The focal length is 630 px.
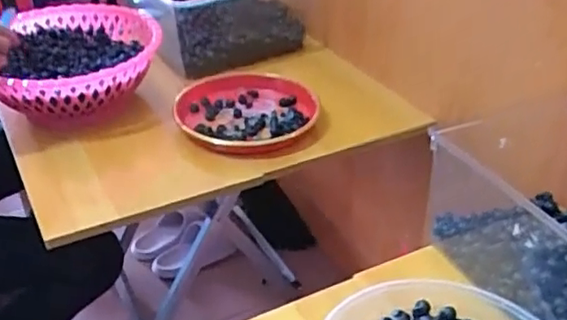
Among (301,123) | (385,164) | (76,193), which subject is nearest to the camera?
(76,193)

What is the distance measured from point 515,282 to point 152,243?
3.332 ft

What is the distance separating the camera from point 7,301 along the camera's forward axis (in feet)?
3.232

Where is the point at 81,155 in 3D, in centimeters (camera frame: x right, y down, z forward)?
(-31.0, -0.8, 94.5)

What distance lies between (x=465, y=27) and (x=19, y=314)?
107.3 cm

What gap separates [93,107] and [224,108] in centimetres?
20.7

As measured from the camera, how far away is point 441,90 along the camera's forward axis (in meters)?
1.536

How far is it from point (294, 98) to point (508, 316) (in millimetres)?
518

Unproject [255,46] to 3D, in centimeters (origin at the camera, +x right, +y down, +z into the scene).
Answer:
(-5.3, -20.5, 114.1)

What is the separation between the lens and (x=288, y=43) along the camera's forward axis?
1153mm

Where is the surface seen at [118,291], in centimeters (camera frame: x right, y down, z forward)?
(-35.0, 27.9, 129.1)

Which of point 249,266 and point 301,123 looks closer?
point 301,123

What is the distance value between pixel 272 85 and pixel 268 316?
0.504 metres

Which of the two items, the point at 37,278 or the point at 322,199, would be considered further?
the point at 322,199

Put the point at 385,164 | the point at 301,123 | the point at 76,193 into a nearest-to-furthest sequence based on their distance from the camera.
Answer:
the point at 76,193 → the point at 301,123 → the point at 385,164

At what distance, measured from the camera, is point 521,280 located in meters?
0.617

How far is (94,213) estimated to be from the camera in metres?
0.771

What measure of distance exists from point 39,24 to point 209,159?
0.440 metres

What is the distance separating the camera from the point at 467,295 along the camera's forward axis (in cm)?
62.2

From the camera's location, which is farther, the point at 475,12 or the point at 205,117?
the point at 475,12

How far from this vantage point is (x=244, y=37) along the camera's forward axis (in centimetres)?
112.2

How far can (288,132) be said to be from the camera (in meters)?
0.907

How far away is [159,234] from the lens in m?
1.480
